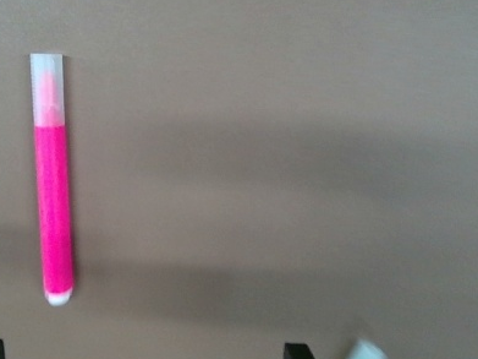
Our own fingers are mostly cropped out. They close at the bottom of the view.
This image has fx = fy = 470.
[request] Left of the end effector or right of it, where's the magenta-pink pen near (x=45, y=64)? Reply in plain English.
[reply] To reach the magenta-pink pen, the hand has to go left.
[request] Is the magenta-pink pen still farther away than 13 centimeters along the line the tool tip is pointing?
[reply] no
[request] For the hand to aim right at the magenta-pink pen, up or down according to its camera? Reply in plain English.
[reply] Judging by the wrist camera, the tool tip reaches alignment with the magenta-pink pen by moving up.
